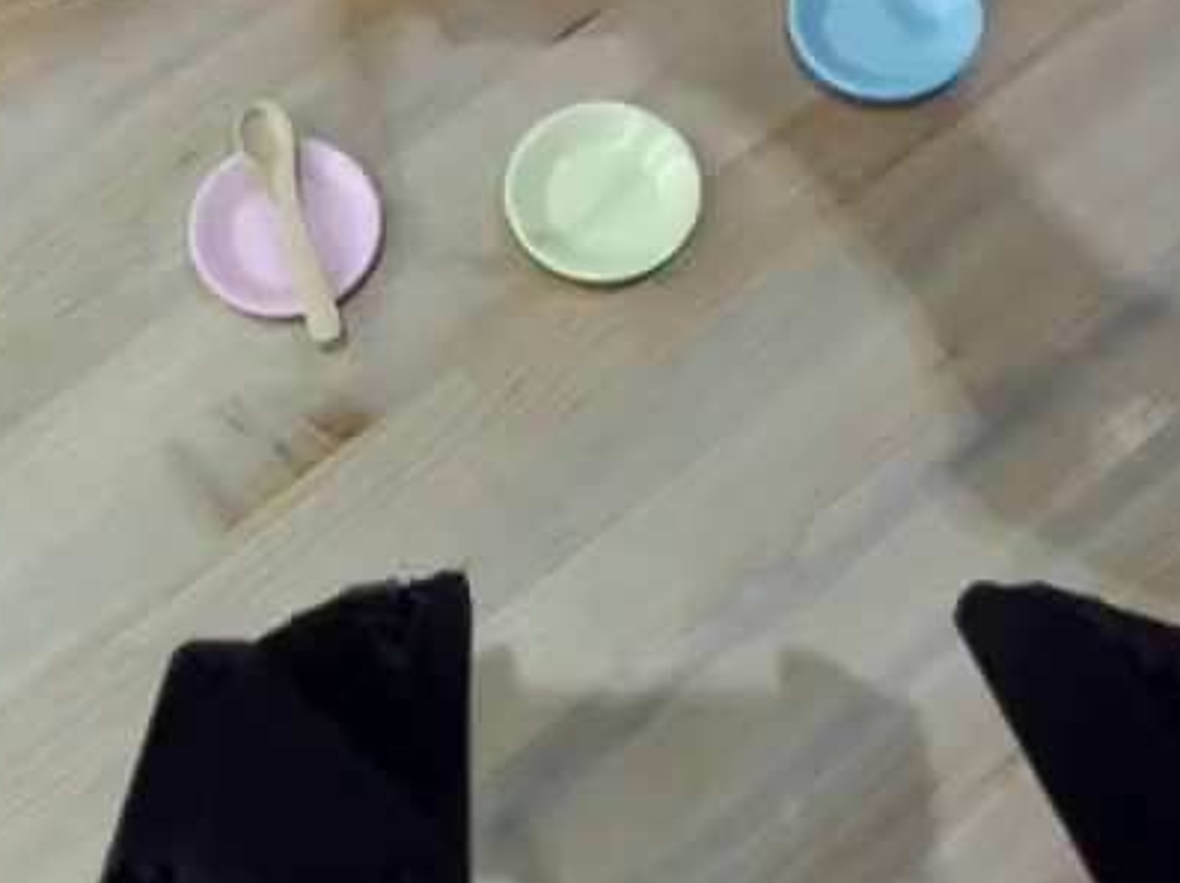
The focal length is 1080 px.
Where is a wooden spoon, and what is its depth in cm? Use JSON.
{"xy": [266, 135], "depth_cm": 46.2}
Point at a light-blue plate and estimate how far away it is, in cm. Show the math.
Position in the image: (887, 40)
Endpoints: (795, 43), (979, 43)
Size in pixels = 979 − 795 = 184 px
Physical size ≈ 7.5 cm
Depth = focal length × physical size ÷ size in pixels = 1080 × 7.5 ÷ 184 = 44.0 cm
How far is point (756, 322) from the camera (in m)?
0.435
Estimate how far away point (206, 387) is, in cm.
44.1
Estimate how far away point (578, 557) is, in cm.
41.9
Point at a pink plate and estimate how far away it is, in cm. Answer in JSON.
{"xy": [233, 227], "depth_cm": 45.0}
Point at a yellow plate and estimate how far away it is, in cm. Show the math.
Position in the image: (604, 167)
Endpoints: (506, 193), (699, 193)
Size in pixels = 699 − 506 = 193 px
Physical size ≈ 7.8 cm
Depth = focal length × physical size ÷ size in pixels = 1080 × 7.8 ÷ 193 = 43.6 cm
